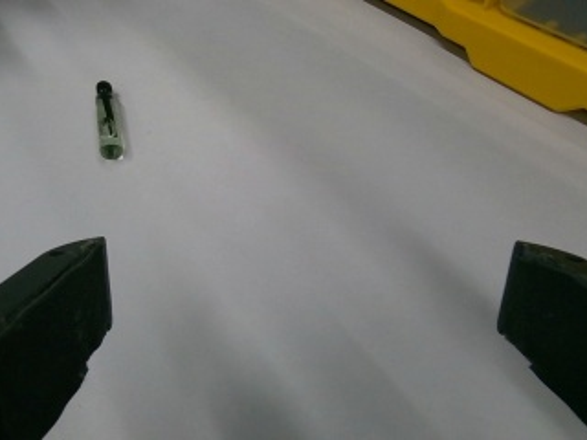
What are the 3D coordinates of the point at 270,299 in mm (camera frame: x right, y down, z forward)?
(-9, 29, 146)

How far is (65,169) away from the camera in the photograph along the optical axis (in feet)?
0.59

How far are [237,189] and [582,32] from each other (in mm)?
177

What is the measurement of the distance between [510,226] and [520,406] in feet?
0.23

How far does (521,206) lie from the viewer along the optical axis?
0.571 feet

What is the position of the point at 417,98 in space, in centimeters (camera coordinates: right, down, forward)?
(6.4, -6.4, 21.3)

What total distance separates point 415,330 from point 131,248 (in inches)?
4.41

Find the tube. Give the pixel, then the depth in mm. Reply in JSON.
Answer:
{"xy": [109, 120], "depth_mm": 188}

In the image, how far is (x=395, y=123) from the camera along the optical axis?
20.1cm

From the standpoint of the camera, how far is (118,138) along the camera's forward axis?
0.18m

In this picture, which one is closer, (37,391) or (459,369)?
(37,391)

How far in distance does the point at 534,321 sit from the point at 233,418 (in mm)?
88

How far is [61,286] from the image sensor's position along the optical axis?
6.6 centimetres

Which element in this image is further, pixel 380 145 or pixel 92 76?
pixel 92 76

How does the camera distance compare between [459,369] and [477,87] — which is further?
[477,87]

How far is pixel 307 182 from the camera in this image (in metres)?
0.18

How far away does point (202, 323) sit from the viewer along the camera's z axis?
140 mm

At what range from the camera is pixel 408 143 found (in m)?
0.19
